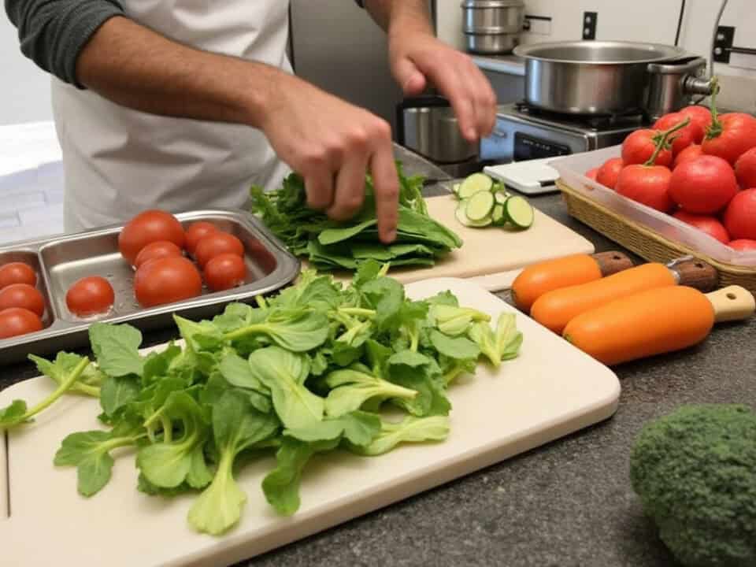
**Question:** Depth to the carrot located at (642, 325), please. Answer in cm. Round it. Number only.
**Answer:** 81

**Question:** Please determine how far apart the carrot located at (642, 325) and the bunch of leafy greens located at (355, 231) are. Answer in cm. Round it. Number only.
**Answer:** 30

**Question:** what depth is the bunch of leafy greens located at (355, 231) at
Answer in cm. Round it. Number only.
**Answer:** 98

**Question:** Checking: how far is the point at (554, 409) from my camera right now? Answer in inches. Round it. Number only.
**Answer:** 30

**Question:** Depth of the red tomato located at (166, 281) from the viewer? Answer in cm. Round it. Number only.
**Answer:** 94

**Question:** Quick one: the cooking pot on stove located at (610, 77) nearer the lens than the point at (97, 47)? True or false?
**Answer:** False

